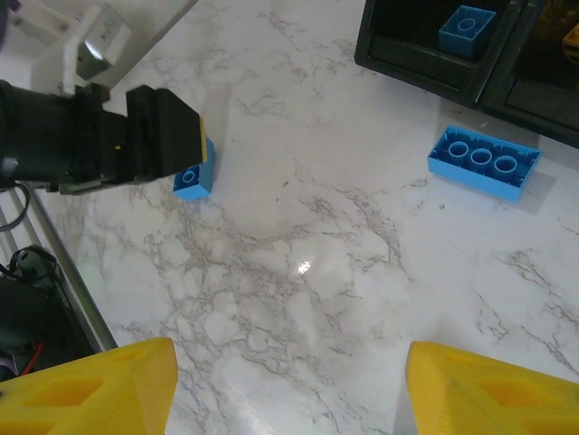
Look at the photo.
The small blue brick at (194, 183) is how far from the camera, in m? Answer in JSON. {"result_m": 0.35}
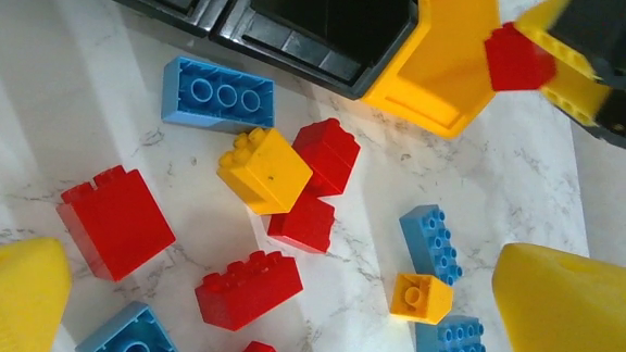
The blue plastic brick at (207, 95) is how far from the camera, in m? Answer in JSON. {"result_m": 0.24}
